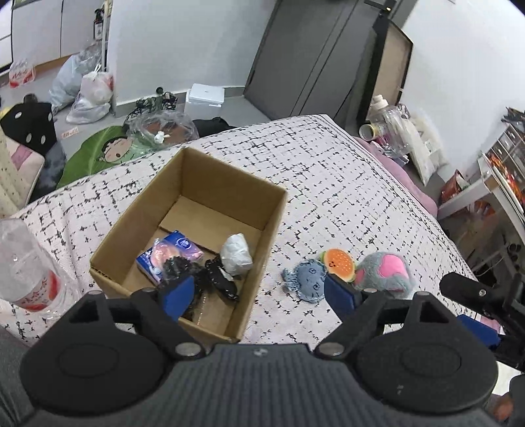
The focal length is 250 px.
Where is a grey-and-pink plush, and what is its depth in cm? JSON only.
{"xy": [384, 271], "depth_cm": 30.9}
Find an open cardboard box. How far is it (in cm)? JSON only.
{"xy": [277, 210], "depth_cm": 30.0}
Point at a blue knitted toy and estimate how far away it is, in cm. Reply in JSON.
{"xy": [307, 278], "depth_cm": 32.7}
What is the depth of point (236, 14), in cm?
101.6
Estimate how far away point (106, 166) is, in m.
0.88
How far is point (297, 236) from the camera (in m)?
0.39
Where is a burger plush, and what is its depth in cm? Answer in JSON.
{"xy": [338, 263], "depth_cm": 34.0}
